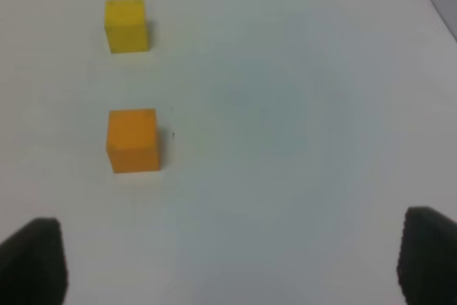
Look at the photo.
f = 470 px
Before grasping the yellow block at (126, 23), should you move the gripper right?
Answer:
no
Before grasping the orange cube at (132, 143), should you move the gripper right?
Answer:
no
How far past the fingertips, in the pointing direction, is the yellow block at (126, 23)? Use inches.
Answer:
Approximately 14.9 inches.
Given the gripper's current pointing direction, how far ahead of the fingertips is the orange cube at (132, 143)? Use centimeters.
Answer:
About 24.8 centimeters along the axis.
